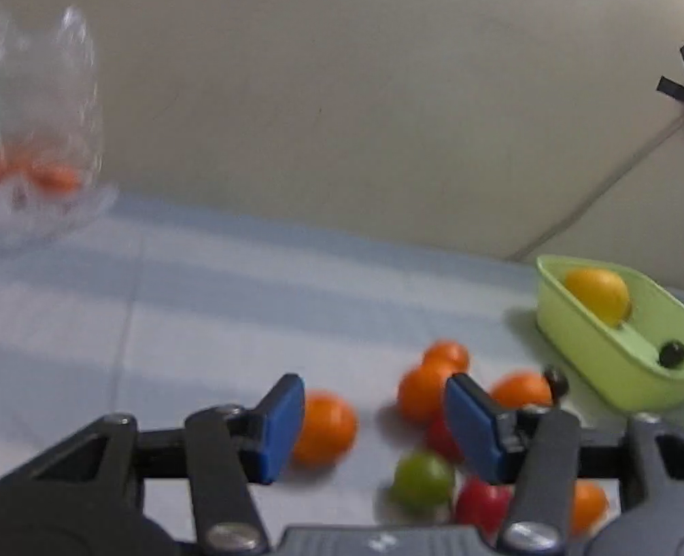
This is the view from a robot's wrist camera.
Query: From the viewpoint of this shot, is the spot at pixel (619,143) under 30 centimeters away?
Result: No
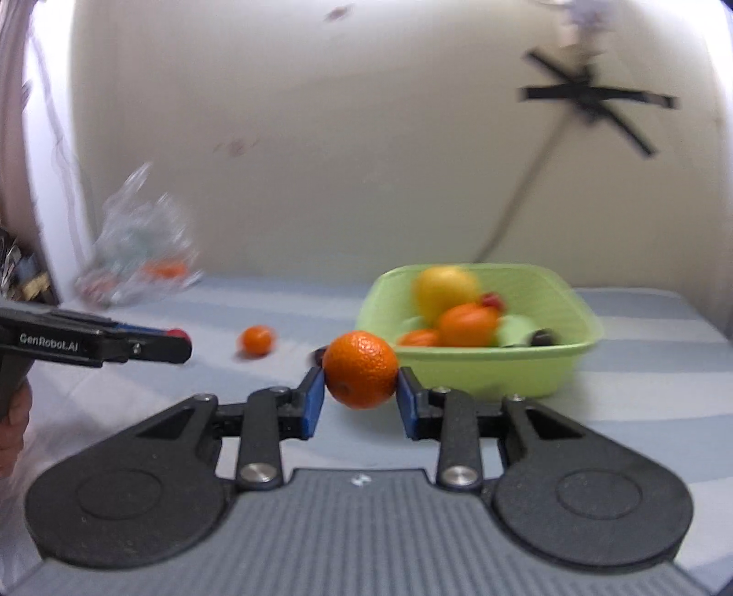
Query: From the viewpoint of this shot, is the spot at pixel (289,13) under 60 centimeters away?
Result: Yes
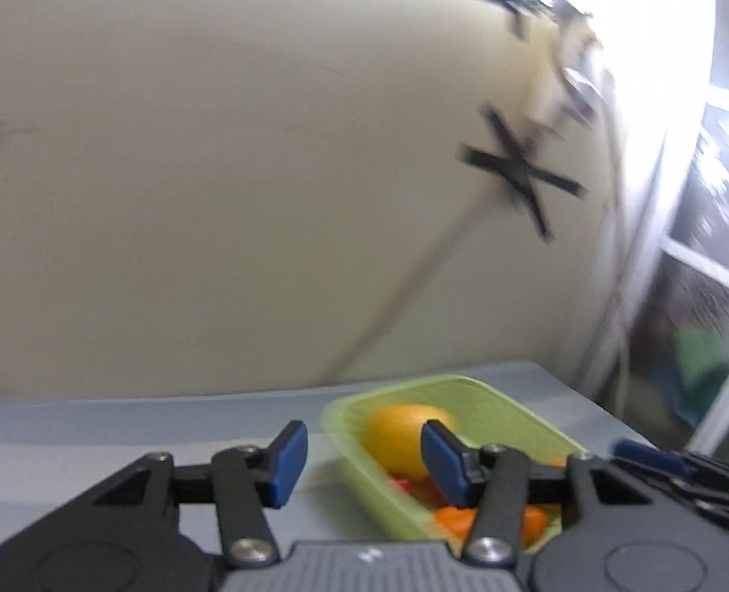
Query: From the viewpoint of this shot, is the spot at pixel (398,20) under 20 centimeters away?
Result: No
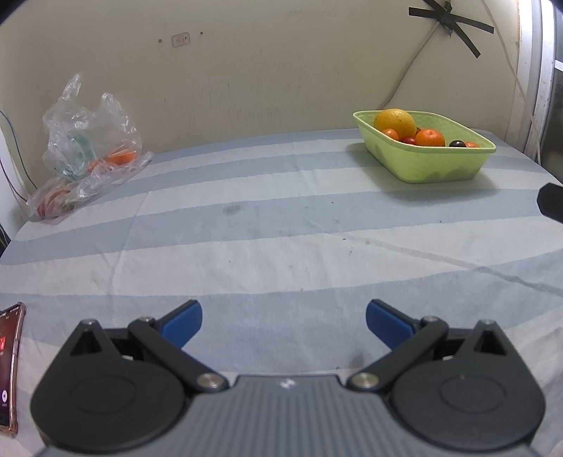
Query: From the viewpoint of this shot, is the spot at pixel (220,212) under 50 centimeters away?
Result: Yes
